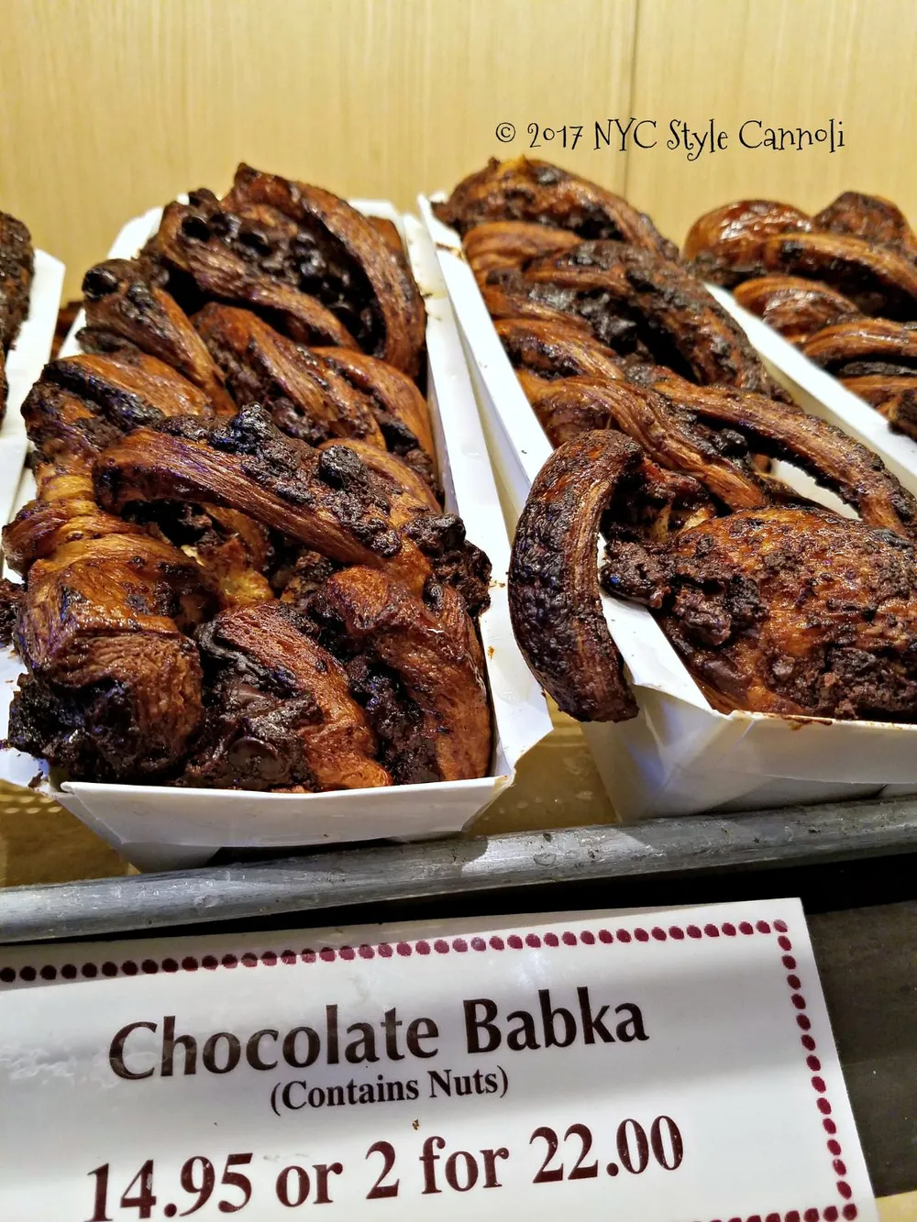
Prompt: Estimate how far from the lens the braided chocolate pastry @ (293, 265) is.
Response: 44.4 cm.

